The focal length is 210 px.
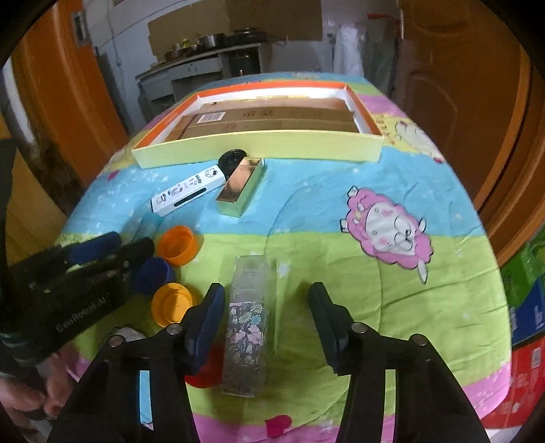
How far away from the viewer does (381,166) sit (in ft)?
0.62

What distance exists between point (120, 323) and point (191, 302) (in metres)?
0.07

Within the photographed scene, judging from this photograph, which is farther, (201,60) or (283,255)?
(201,60)

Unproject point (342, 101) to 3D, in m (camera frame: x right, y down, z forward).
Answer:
(0.127, -0.227, 0.296)

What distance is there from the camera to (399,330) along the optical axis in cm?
10.0

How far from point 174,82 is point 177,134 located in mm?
1769

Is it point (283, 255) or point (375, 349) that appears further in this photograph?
point (283, 255)

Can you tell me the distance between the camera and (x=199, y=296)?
0.423 ft

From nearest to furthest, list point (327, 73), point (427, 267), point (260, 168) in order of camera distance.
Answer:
point (427, 267), point (260, 168), point (327, 73)

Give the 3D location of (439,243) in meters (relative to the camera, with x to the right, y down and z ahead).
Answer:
(0.139, 0.008, 0.130)

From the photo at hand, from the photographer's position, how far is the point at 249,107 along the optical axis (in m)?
0.31

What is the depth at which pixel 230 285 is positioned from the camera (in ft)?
0.43

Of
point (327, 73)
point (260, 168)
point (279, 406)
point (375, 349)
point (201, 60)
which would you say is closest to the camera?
point (375, 349)

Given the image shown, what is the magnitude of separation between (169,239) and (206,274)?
4.2 cm

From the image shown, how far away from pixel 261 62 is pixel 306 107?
4.824 ft

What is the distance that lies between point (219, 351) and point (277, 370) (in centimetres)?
3.4

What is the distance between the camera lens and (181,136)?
0.887 ft

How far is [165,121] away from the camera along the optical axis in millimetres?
271

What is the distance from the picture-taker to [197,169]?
0.710 feet

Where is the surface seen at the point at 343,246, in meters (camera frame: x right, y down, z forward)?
(0.051, 0.009, 0.139)

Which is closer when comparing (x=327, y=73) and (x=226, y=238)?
(x=226, y=238)

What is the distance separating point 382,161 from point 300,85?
0.23 meters

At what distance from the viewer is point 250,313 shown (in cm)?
10.3
